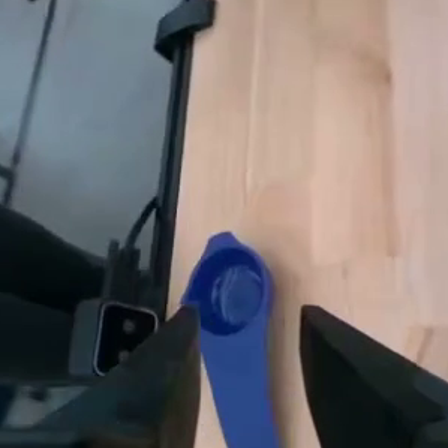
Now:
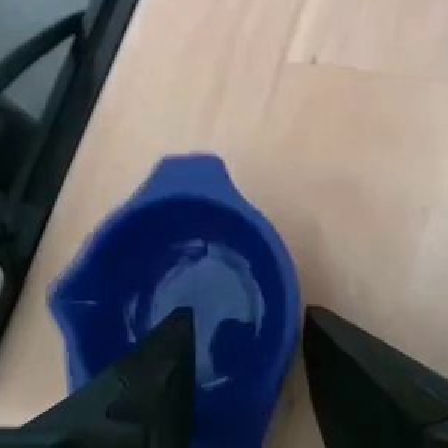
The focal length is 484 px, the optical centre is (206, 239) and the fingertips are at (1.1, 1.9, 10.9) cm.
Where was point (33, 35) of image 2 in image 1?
[139, 215]
